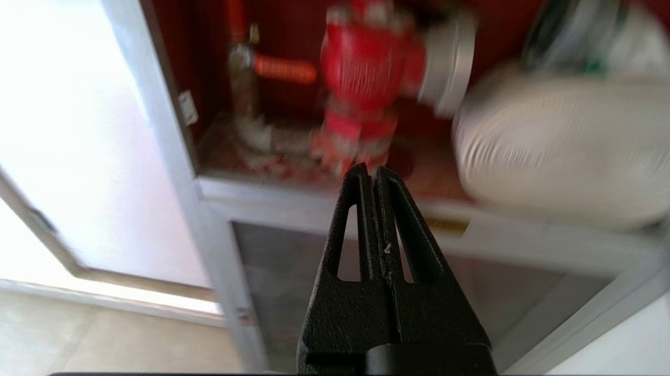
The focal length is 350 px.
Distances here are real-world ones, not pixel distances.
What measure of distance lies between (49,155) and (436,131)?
33.83 inches

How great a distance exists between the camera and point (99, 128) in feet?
2.44

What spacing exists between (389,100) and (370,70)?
5.1 cm

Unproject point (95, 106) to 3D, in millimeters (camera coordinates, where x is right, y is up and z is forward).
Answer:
(-466, 160, 700)

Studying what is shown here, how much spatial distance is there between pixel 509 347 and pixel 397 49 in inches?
24.53

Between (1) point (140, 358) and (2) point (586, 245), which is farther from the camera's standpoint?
(1) point (140, 358)

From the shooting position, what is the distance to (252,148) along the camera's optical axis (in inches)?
20.36

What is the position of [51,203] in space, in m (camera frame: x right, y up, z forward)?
(-0.760, -0.042, 0.970)

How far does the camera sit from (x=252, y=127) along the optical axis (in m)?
0.49

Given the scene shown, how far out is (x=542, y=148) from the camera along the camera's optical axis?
40.2cm

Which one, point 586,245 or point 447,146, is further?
point 447,146

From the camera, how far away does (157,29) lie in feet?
1.13

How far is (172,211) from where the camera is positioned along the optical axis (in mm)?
913

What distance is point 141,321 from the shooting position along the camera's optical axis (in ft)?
4.28

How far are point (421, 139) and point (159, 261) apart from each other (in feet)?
3.04

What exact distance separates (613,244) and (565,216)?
6.7 cm

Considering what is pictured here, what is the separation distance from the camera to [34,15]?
0.58 meters

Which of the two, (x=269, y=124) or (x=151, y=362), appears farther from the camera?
(x=151, y=362)

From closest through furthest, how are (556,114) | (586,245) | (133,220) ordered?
(556,114) → (586,245) → (133,220)

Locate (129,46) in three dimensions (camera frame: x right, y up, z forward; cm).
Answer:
(-19.7, 13.6, 34.6)

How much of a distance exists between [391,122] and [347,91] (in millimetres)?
75

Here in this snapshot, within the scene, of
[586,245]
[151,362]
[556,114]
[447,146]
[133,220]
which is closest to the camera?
[556,114]

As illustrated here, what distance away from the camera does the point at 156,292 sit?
1.21m
